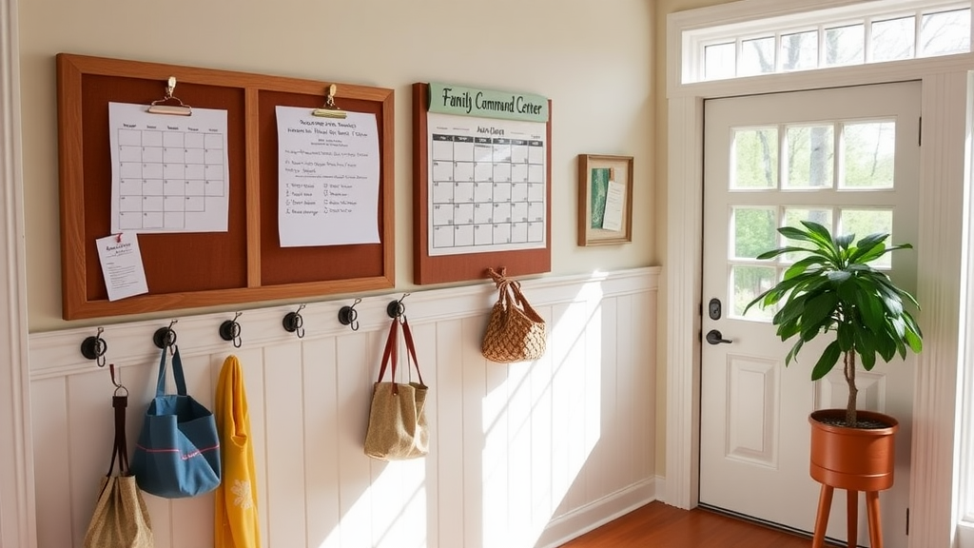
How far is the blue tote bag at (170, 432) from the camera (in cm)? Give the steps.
Edge pixels: (175, 347), (175, 498)
Actual span ≈ 37.2 cm
Span in pixels = 498 − 347 = 151 px
Focal length ≈ 880 px
Depth = focal length × actual span / span in pixels = 880 × 37.2 / 151 = 216.8 cm
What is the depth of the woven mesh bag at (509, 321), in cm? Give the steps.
Edge pixels: (504, 267), (504, 363)
Actual span ≈ 32.9 cm
Span in pixels = 363 − 267 = 96 px
Depth = focal length × actual span / span in pixels = 880 × 32.9 / 96 = 301.6 cm
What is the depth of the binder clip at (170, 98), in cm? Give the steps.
Edge pixels: (146, 110), (192, 110)
Actual span ≈ 11.5 cm
Span in pixels = 192 − 146 = 46 px
Depth = focal length × actual span / span in pixels = 880 × 11.5 / 46 = 220.0 cm
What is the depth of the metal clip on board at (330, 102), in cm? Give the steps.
Edge pixels: (311, 112), (347, 112)
Actual span ≈ 10.2 cm
Span in pixels = 347 − 311 = 36 px
Depth = focal length × actual span / span in pixels = 880 × 10.2 / 36 = 249.3 cm
